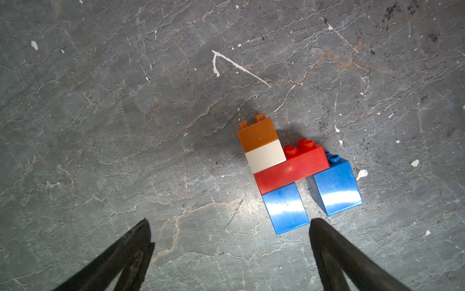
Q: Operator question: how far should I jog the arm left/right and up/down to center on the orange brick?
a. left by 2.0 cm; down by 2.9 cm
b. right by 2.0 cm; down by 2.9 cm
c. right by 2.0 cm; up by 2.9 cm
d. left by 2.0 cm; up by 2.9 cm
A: c
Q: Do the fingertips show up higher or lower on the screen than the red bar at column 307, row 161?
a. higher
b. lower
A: b
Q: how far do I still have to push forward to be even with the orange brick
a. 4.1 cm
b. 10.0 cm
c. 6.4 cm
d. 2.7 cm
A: c
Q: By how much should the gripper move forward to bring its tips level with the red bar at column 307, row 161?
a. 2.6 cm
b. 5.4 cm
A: b
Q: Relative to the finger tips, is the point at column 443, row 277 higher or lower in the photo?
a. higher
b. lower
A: b
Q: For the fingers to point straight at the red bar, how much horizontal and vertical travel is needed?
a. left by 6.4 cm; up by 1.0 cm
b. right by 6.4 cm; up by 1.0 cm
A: b
